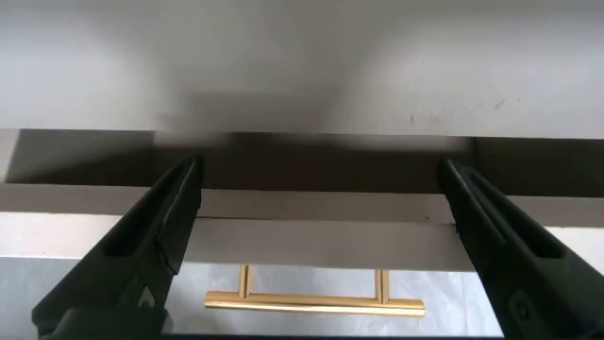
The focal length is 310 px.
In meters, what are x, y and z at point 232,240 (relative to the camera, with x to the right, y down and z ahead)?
(-0.026, 0.028, 0.121)

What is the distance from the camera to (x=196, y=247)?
12.0 centimetres

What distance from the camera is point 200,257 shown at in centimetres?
12.0

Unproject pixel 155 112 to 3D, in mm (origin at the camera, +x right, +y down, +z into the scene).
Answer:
(-58, -23, 125)

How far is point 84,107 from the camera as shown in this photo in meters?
0.122

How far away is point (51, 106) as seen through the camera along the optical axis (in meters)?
0.124

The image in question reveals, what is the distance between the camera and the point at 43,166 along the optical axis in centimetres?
17.8

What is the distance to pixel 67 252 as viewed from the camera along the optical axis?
0.119 m

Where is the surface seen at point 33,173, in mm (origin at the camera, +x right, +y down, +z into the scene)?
(-150, 2, 173)

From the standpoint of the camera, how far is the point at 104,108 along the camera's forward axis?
0.400 feet

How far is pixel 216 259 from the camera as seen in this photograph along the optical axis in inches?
4.72

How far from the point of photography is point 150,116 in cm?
12.7
